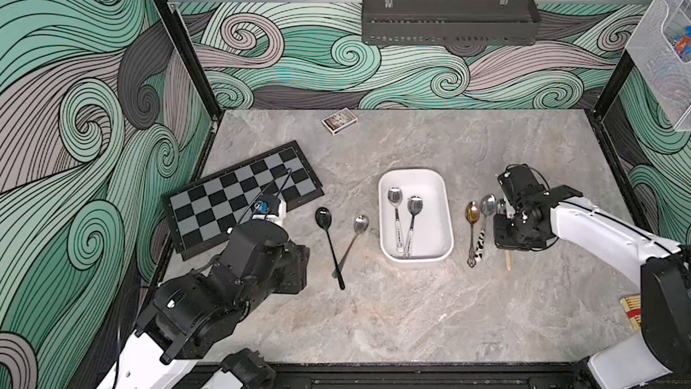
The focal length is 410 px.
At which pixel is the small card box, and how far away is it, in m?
(337, 121), 1.191 m
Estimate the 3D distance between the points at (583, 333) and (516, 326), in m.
0.135
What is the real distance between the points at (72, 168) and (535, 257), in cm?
95.0
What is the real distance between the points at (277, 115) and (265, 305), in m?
0.581
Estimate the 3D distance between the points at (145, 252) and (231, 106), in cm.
50.5
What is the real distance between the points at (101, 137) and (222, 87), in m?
0.455
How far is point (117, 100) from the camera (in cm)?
83.9
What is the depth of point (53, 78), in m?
0.679
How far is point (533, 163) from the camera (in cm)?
111.5
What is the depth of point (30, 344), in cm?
63.2
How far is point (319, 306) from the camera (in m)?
0.866
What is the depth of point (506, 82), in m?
1.210
